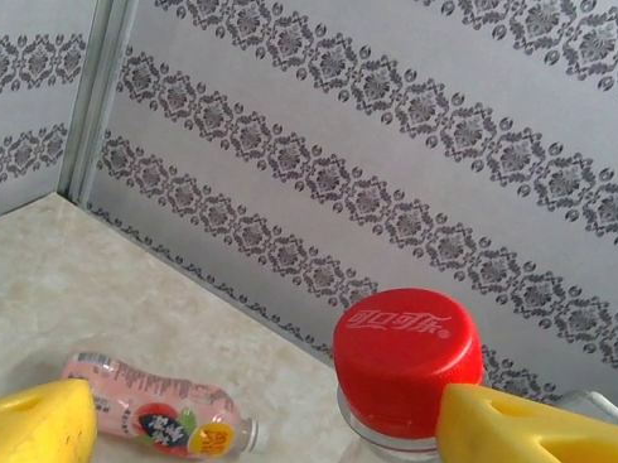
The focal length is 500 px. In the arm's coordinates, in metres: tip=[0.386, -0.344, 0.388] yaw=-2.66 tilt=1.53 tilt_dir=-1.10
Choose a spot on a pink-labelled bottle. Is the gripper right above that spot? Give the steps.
Pink-labelled bottle: pixel (157, 416)
Going straight down, the gripper lands: below the picture
Offset right in the picture: about 0.018 m
Offset up in the picture: about 0.246 m
Picture right, in the arm's axes = (cos(yaw), sin(yaw)) = (cos(-2.66), sin(-2.66)) = (-0.886, -0.463)
Picture up, in the arm's axes = (-sin(yaw), cos(yaw)) = (0.463, -0.886)
Move = offset right * picture right + offset up * picture up = 0.018 * (-0.886, -0.463) + 0.246 * (0.463, -0.886) = (0.098, -0.226) m
Goal = tip + move = (0.386, -0.344) + (0.098, -0.226) = (0.484, -0.570) m
Length of the move = sqrt(0.098^2 + (-0.226)^2) = 0.246 m
Lined up (within 0.02 m)? 0.246 >= 0.02, so no
